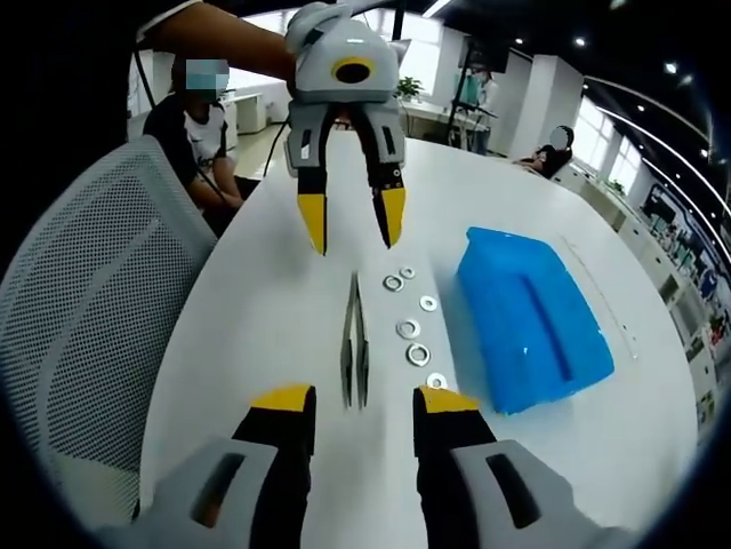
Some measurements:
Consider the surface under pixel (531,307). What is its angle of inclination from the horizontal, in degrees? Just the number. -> 3
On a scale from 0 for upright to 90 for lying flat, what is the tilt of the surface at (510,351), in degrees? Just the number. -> 4
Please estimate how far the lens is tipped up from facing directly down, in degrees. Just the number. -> 45
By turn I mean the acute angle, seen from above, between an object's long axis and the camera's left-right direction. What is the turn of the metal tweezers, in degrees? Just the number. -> 90
